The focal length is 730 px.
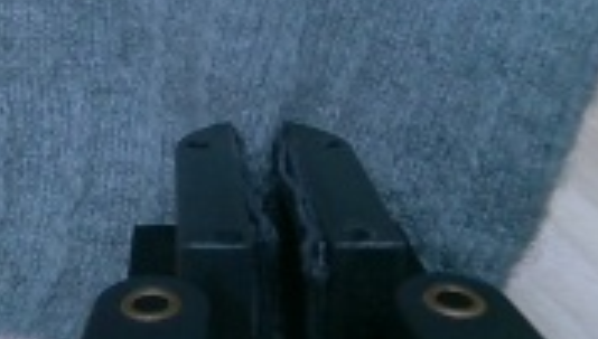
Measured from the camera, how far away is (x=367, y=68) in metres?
0.125

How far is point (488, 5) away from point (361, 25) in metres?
0.021

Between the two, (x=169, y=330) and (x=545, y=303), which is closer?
(x=169, y=330)

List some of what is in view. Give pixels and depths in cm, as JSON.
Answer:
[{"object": "glove", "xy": [324, 15], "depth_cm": 12.7}]

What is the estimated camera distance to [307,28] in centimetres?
12.7

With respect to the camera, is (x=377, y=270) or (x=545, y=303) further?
(x=545, y=303)

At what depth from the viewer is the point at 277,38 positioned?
12.6cm

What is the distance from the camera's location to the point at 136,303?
71 millimetres

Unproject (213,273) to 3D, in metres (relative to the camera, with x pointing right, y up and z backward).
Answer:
(-0.009, -0.011, -0.077)

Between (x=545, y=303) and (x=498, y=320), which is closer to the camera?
(x=498, y=320)

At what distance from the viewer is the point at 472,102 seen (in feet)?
0.407

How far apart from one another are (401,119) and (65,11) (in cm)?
6.3

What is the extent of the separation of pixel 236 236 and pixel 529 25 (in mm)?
70

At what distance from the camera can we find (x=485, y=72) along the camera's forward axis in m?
0.124

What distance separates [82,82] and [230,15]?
0.030 m

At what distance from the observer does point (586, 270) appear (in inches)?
7.20

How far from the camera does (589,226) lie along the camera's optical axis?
0.186 m

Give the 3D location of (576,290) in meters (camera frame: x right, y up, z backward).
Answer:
(0.063, -0.028, -0.181)
